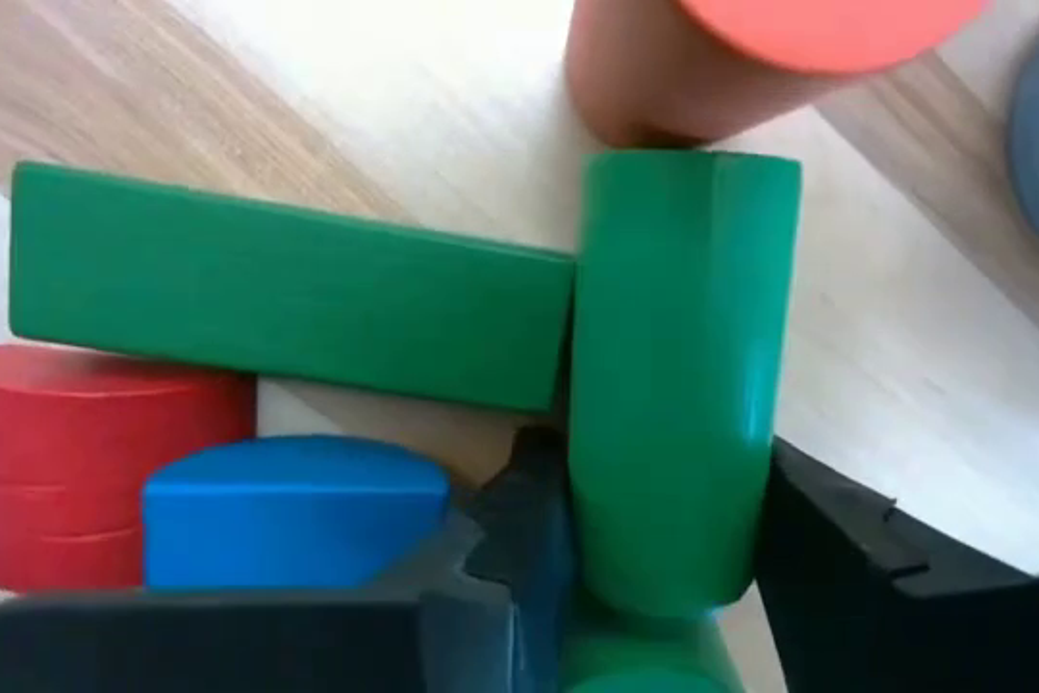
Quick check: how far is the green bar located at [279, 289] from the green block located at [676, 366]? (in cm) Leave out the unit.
5.4

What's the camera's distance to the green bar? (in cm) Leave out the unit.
8.4

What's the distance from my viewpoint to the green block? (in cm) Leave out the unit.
8.0

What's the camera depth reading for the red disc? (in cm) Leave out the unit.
8.1

